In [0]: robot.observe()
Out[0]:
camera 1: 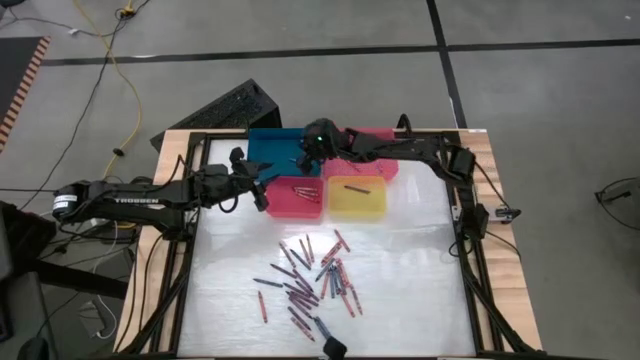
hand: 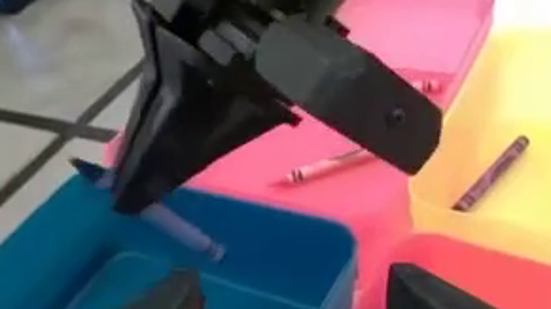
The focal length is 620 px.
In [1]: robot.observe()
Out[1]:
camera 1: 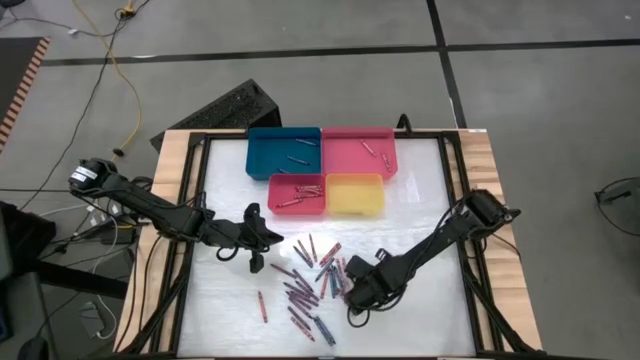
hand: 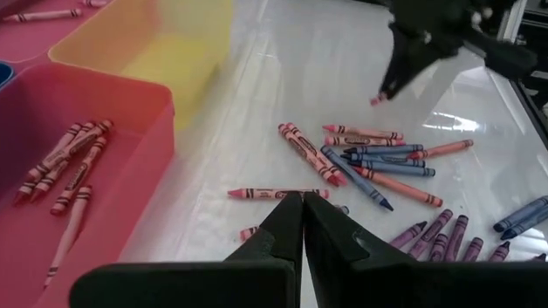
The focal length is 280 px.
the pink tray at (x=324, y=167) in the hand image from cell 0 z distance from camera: 447 millimetres.
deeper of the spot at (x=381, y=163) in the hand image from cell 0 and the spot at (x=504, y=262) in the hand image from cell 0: The spot at (x=381, y=163) in the hand image from cell 0.
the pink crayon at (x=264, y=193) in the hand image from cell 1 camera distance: 261 millimetres.
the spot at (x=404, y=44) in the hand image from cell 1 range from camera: 289 millimetres.
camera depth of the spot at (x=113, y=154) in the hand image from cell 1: 271 millimetres.
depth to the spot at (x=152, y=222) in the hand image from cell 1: 234 millimetres.
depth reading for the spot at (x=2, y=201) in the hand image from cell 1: 229 millimetres.
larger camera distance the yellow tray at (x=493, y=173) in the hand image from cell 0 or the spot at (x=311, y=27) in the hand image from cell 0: The yellow tray at (x=493, y=173) in the hand image from cell 0.
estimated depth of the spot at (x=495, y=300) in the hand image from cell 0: 286 millimetres.
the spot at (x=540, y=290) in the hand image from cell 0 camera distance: 271 millimetres.
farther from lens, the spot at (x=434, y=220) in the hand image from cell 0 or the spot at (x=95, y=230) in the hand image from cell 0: The spot at (x=95, y=230) in the hand image from cell 0.
